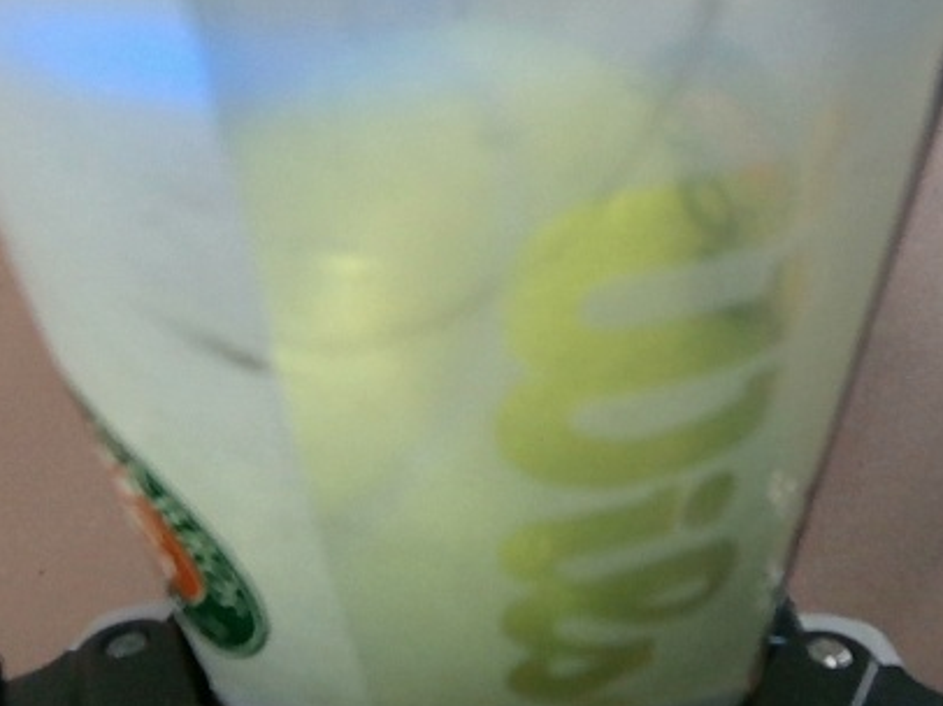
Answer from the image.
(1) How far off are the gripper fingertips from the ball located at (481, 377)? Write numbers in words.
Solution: Ten centimetres
